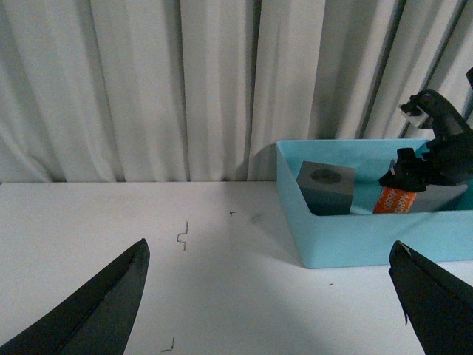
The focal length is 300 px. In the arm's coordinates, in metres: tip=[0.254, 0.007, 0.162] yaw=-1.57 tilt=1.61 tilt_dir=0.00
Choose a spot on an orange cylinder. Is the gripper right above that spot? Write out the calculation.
Orange cylinder: pixel (397, 200)
Spot straight below the gripper: below the picture
Gap right in the picture ≈ 0.228 m
Gap up in the picture ≈ 0.275 m
Picture right, in the arm's axes = (cos(yaw), sin(yaw)) = (cos(-1.57), sin(-1.57)) = (0.001, -1.000)
Picture up, in the arm's axes = (-sin(yaw), cos(yaw)) = (1.000, 0.001)
Move = gap right · picture right + gap up · picture up = 0.228 · (0.001, -1.000) + 0.275 · (1.000, 0.001) = (0.275, -0.228) m
Goal = tip + move = (0.254, 0.007) + (0.275, -0.228) = (0.529, -0.221) m
Length of the move = √(0.275² + (-0.228)²) = 0.357 m
Lined up (within 0.02 m)? 0.357 ≥ 0.02, so no
